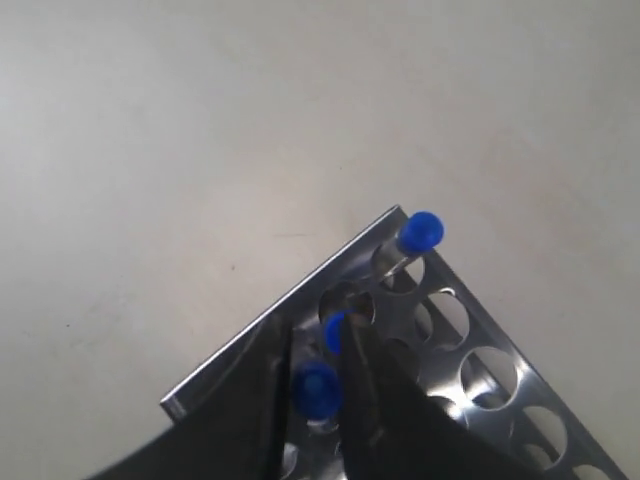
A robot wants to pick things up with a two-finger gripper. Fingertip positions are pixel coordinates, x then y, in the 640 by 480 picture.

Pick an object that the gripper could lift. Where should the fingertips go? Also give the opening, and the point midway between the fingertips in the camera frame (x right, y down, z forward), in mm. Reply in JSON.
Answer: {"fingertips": [[353, 249], [443, 247]], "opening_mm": 34, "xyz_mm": [29, 10, 175]}

